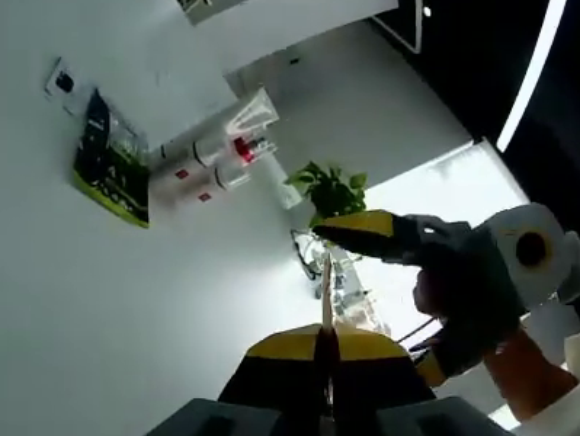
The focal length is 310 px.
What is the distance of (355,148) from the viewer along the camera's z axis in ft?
9.906

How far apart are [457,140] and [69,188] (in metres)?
3.409

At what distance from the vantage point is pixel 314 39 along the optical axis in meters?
3.520

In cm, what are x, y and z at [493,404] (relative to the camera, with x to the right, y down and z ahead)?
(175.4, 179.1, 195.3)

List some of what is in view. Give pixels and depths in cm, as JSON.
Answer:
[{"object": "dark green box", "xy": [111, 162], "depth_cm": 29.5}, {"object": "plant", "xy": [332, 192], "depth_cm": 127.9}]

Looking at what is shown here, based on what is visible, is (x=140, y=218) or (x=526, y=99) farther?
(x=526, y=99)

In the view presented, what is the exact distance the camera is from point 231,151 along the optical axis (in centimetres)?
39.4

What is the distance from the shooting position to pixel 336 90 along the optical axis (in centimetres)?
324.8

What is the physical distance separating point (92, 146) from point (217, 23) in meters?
2.715

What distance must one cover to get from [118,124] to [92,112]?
5.3 cm

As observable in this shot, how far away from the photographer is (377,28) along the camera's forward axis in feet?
11.378

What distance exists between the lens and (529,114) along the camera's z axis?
81.68 inches

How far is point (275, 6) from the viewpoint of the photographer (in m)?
2.361

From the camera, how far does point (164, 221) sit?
1.235 ft

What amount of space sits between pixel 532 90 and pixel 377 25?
8.709 feet

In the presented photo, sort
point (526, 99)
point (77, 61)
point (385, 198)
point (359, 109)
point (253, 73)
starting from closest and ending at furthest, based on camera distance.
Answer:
point (77, 61), point (526, 99), point (385, 198), point (359, 109), point (253, 73)

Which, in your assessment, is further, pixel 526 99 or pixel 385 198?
pixel 385 198

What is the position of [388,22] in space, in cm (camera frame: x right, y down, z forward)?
(122.8, -249.7, 320.4)
